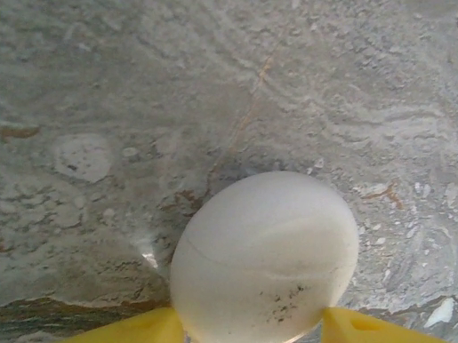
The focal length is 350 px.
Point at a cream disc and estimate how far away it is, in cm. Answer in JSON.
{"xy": [265, 262], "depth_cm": 7.4}
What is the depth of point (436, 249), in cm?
14.4
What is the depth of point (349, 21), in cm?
8.1
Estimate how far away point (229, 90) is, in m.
0.08
